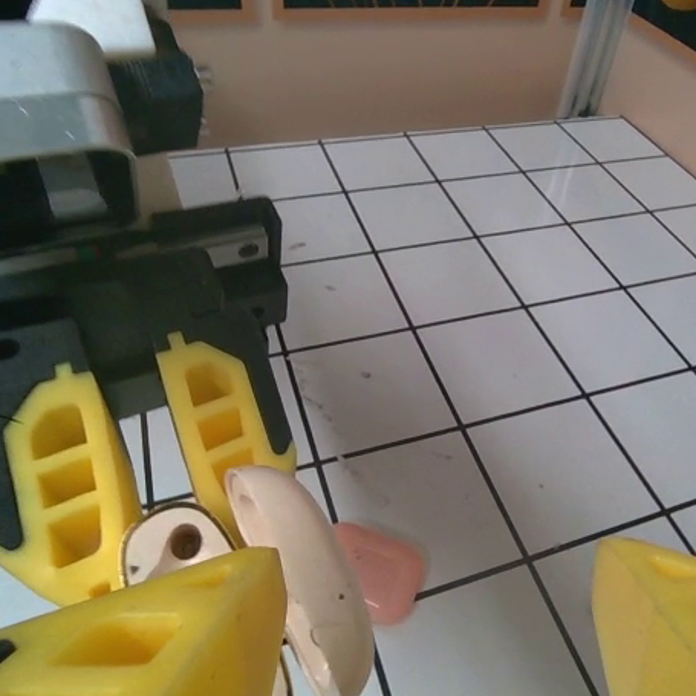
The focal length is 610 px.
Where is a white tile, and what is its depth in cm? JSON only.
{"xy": [568, 487], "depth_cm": 39.0}
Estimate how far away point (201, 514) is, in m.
0.13
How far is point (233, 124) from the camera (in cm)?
69.0
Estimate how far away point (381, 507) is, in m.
0.37
